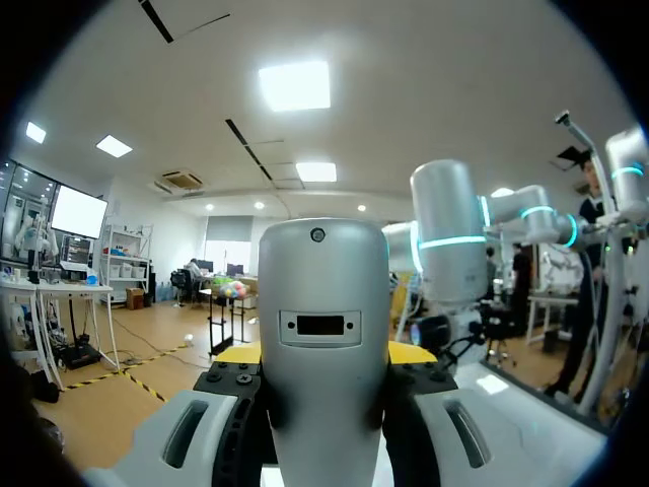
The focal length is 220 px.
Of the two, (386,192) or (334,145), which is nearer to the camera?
(334,145)

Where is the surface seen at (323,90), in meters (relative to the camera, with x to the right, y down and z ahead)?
(-0.052, -1.435, 1.530)

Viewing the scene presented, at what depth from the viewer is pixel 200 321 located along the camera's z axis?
315.3 cm

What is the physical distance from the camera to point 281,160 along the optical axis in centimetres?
297.7

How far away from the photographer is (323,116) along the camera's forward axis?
1989mm

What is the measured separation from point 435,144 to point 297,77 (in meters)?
1.860

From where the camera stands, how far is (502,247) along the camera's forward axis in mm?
3550

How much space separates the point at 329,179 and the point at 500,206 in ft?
10.587

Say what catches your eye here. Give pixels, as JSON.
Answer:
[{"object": "probe", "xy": [322, 335]}]

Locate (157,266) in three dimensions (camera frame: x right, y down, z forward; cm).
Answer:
(-399.2, 34.8, 380.3)

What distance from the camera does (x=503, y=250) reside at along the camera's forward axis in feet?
11.529

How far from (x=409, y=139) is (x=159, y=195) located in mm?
5185

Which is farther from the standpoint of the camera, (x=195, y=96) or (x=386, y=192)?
(x=386, y=192)

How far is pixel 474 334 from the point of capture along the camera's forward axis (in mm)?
203

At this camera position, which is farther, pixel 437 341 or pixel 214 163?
pixel 214 163

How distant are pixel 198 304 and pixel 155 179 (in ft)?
9.805

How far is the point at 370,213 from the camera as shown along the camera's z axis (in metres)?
5.011

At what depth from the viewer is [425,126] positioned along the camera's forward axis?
196.1 cm
